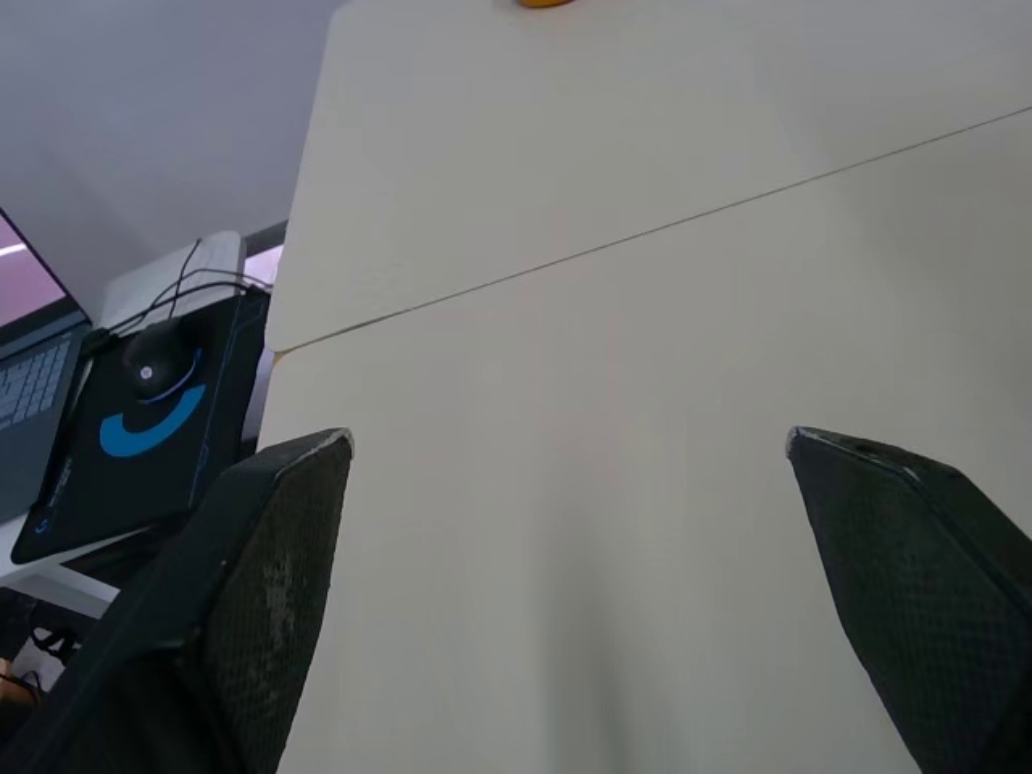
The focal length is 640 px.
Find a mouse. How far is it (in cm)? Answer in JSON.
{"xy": [158, 358], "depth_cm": 55.7}
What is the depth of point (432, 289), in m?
0.286
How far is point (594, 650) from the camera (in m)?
0.172
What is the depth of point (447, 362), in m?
0.257
